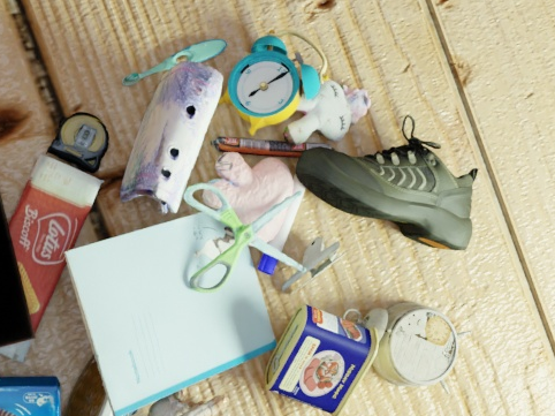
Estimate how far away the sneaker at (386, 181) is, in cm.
124.7
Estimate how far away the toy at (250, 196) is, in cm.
122.2
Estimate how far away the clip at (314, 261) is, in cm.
124.5
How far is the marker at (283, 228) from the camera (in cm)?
125.5
